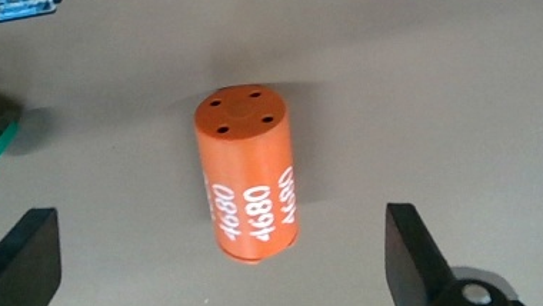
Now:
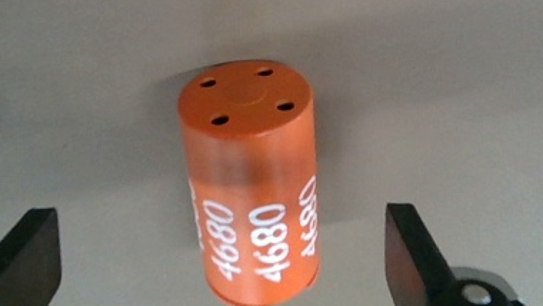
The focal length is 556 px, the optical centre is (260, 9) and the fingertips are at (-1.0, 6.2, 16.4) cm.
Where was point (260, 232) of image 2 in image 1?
[252, 205]
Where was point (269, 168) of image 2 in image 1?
[258, 161]
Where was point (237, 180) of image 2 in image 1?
[236, 170]
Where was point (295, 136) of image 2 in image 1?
[275, 139]
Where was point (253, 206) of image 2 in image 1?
[247, 187]
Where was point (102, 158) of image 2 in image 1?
[139, 154]
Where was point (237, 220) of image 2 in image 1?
[236, 197]
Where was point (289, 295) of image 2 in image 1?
[275, 251]
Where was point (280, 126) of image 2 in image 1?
[264, 133]
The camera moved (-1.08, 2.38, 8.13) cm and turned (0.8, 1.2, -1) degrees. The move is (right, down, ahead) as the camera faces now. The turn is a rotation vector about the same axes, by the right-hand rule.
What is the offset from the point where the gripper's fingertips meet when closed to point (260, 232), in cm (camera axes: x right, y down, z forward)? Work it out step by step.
In image 1: (252, 205)
Lens distortion: small
With the camera's turn undone = (252, 205) rotated by (-0.8, -1.2, 1) degrees = (237, 214)
Parallax in x = 237 - 260 = -23 px
Pixels from centre = 237 - 260 = -23 px
Depth = (focal length * move right - pixels from centre * move ahead) / parallax = (556 * (-1.08) - (-23) * 8.13) / (-23) = (-600.48 - (-186.99)) / (-23) = -413.49 / (-23) = 18.0 cm
Right of the camera = (x - centre x) * depth / focal length = (260 - 260) * 18.0 / 556 = 0.0 cm
Down from the camera = (y - centre y) * depth / focal length = (232 - 9) * 18.0 / 556 = 7.2 cm
Offset = (right, down, depth) - fingertips = (0.0, 7.2, 18.0) - (-1.0, 6.2, 16.4) = (1.0, 1.0, 1.6) cm
Between the fingers? maybe
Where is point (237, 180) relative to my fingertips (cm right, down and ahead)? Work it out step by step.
In image 1: (236, 170)
Lens distortion: small
With the camera's turn undone = (236, 170) rotated by (-0.8, -1.2, 1) degrees = (221, 178)
Parallax in x = 221 - 237 = -16 px
Pixels from centre = 221 - 260 = -39 px
Depth = (focal length * move right - pixels from centre * move ahead) / parallax = (556 * (-1.08) - (-39) * 8.13) / (-16) = (-600.48 - (-317.07)) / (-16) = -283.41 / (-16) = 17.7 cm
Right of the camera = (x - centre x) * depth / focal length = (237 - 260) * 17.7 / 556 = -0.7 cm
Down from the camera = (y - centre y) * depth / focal length = (180 - 9) * 17.7 / 556 = 5.4 cm
Offset = (right, down, depth) - fingertips = (-0.7, 5.4, 17.7) - (-1.0, 6.2, 16.4) = (0.3, -0.8, 1.3) cm
Between the fingers? maybe
